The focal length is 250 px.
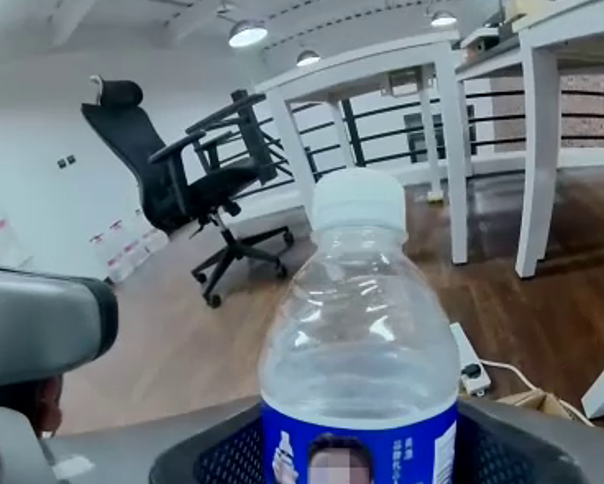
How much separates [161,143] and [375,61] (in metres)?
1.112

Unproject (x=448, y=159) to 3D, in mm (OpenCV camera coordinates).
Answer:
(424, -261, 641)

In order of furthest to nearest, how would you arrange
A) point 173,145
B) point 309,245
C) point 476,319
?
1. point 309,245
2. point 173,145
3. point 476,319

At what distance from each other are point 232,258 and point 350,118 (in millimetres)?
1243

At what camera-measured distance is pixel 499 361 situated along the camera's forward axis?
424 millimetres

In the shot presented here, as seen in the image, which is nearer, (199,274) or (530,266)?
(530,266)

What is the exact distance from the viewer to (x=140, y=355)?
3.653ft

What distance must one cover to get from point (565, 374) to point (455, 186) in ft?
2.014

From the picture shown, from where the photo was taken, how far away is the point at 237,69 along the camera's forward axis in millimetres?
4380

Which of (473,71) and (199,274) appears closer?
(473,71)

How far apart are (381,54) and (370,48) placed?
0.115 ft

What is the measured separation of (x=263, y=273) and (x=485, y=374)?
1096 millimetres

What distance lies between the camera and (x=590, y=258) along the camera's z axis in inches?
19.71

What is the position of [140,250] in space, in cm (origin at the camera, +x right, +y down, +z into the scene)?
(-182.5, 5.1, 267.5)

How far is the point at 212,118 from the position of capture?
2071 mm

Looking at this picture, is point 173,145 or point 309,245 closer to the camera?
point 173,145

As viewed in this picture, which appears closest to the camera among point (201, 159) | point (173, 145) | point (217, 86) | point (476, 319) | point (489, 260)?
point (476, 319)

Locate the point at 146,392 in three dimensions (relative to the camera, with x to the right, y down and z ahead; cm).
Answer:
(-66.4, 57.7, 85.6)

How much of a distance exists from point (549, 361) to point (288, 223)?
5.478 feet

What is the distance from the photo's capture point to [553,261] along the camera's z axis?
57.6 centimetres

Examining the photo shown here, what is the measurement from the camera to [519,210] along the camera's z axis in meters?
0.915

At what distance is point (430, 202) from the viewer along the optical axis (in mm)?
1318

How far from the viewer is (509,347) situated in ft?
1.447
